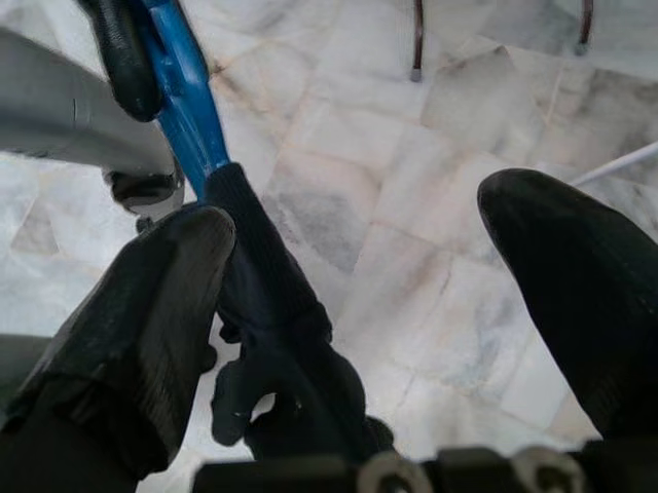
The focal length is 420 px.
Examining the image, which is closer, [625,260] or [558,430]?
[625,260]

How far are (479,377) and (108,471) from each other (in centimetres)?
90.8

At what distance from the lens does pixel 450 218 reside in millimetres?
943

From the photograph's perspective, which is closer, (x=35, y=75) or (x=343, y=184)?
(x=35, y=75)

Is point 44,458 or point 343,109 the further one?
point 343,109

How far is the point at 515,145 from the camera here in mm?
990

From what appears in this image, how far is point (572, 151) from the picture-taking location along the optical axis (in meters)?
0.995

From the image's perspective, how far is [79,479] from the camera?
6.5 cm

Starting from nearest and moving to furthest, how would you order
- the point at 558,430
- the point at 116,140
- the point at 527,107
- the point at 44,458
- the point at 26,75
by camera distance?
1. the point at 44,458
2. the point at 26,75
3. the point at 116,140
4. the point at 558,430
5. the point at 527,107

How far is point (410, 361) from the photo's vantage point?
87.1cm

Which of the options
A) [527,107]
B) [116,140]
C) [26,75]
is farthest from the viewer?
[527,107]

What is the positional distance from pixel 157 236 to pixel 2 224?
108.9cm

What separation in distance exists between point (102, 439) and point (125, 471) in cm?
1.1

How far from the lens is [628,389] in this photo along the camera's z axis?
0.207 ft

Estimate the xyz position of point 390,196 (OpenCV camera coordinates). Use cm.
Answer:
(13.9, -10.3, 94.7)

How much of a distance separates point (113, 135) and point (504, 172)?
1.150 ft

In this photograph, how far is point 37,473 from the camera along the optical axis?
0.200ft

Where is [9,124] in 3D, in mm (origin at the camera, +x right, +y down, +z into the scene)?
(-215, -79, 280)

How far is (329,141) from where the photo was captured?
0.968 m

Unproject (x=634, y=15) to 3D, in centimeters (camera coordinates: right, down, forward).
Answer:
(81.2, -60.0, 110.3)

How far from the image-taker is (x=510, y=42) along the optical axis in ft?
3.458

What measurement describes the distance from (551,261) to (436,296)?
857mm

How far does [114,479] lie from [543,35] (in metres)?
1.290
